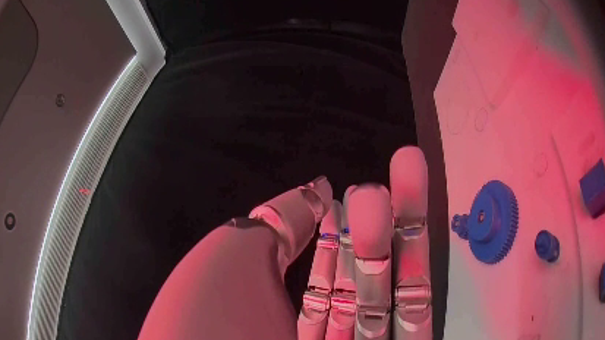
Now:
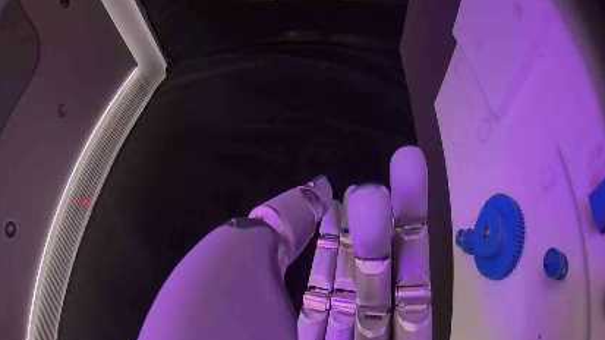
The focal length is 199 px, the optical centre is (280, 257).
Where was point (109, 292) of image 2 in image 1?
[110, 280]
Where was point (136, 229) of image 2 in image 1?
[137, 217]
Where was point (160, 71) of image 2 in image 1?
[159, 58]
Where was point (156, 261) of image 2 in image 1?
[156, 248]
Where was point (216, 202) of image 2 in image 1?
[216, 190]
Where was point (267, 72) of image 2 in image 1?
[267, 60]
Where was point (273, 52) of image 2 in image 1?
[273, 39]
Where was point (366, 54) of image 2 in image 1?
[368, 44]
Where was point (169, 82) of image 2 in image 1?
[168, 70]
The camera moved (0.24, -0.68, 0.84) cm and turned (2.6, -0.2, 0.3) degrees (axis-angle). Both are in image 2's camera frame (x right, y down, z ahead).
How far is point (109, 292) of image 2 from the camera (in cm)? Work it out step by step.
In image 1: (110, 280)
Lens distortion: too large to triangulate
Depth by eye ≈ 78.0 cm
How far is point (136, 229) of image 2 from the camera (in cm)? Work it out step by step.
In image 1: (137, 217)
Lens distortion: too large to triangulate
Depth by eye ≈ 83.6 cm
